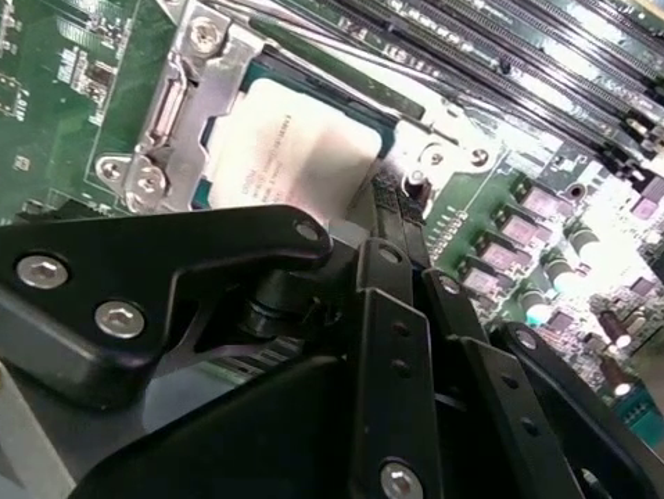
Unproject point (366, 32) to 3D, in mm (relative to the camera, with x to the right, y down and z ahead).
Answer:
(9, -56, 141)

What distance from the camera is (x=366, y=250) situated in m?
0.119

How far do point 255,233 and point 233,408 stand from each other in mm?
40

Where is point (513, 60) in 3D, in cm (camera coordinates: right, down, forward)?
(4.7, -4.9, 14.3)

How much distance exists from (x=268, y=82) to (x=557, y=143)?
82mm

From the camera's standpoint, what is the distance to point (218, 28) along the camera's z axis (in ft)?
0.458

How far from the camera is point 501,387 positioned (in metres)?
0.088

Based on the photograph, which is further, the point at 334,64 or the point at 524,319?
the point at 524,319

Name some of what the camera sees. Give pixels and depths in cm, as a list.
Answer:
- cpu (297, 144): 15.1 cm

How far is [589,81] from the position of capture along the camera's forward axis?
0.144 meters

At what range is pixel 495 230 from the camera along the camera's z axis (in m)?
0.169

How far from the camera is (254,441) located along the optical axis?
0.068 metres

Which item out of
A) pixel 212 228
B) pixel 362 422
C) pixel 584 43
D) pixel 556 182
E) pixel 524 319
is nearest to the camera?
pixel 362 422

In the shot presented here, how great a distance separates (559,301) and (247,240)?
124 millimetres

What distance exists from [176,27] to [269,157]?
4.1cm

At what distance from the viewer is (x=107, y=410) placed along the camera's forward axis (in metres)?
0.071

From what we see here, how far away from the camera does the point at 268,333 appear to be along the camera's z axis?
0.107 metres

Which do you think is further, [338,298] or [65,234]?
[338,298]
